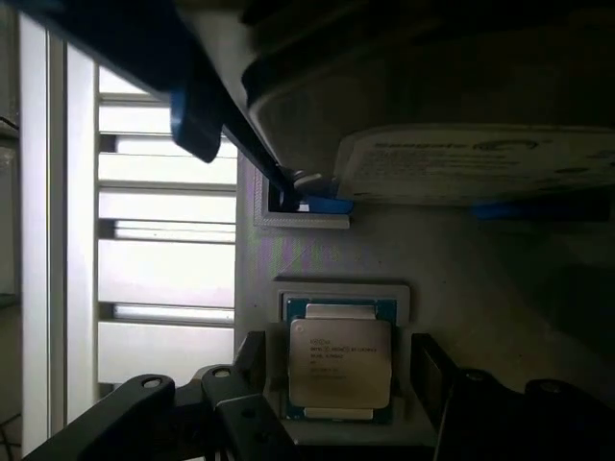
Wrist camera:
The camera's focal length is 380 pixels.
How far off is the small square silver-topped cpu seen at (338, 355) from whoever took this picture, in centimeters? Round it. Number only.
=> 16
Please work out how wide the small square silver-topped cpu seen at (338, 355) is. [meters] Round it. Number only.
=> 0.04
